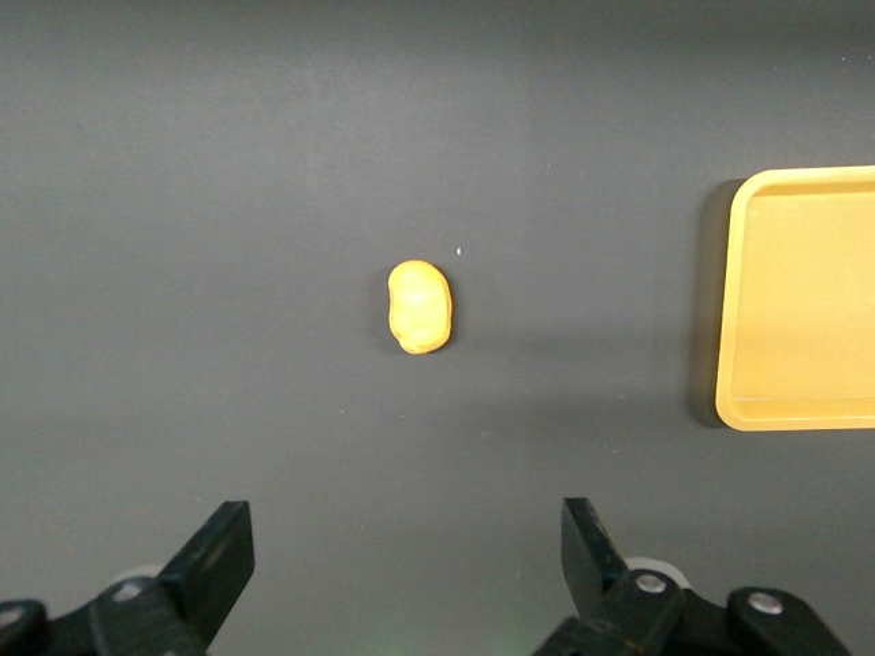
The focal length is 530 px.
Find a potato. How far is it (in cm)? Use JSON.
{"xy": [419, 305], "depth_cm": 51.2}
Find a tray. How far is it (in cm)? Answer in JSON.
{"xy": [730, 313], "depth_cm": 52.5}
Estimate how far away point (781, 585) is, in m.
0.624
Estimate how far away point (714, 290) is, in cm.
54.9
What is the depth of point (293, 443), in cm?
60.3
